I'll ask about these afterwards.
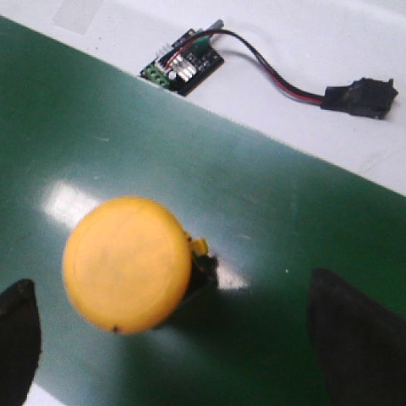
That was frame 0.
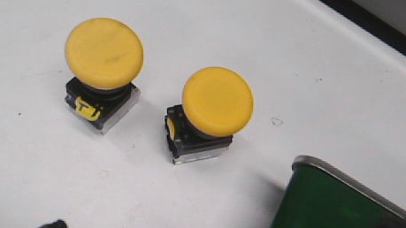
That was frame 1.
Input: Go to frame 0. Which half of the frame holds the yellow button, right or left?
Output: left
